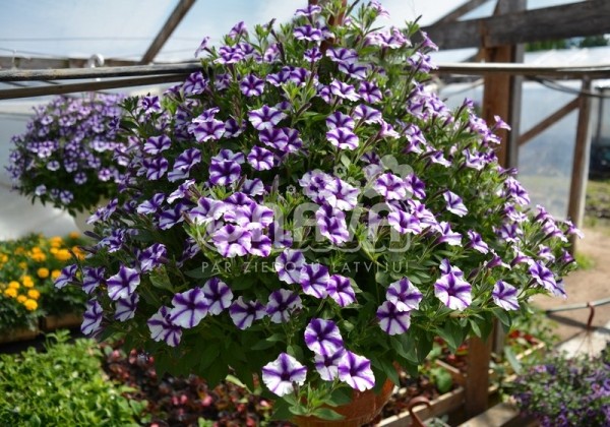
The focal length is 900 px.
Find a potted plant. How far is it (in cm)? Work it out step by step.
Position in the image: (69, 153)
Edge pixels: (33, 201), (108, 95)
Span in the image = sqrt((108 - 33)**2 + (201 - 95)**2) = 130 px
Physical span ~ 50.0 cm
Depth = focal length * physical span / span in the image = 900 * 50.0 / 130 = 346.2 cm
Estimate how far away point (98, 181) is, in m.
3.46
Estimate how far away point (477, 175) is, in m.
2.21
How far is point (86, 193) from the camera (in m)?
3.47
